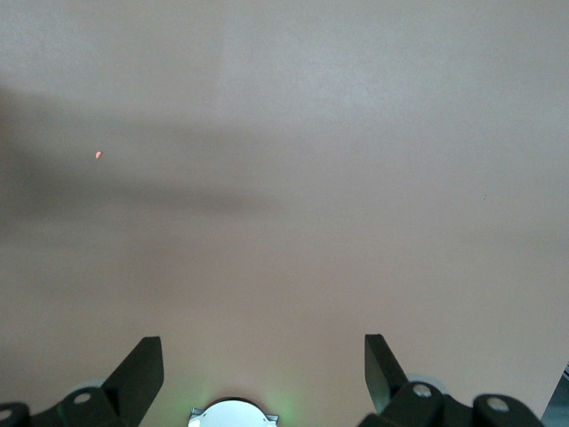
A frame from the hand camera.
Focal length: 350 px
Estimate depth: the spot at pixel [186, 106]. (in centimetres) Around 53.4 cm.
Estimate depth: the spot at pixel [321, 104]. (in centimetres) Around 54.0 cm.
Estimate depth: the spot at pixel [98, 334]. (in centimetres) Around 65.8 cm.
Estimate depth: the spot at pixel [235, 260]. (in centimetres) Around 61.9 cm.
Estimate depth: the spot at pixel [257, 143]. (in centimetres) Around 55.6 cm.
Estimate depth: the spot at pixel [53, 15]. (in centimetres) Around 48.9 cm.
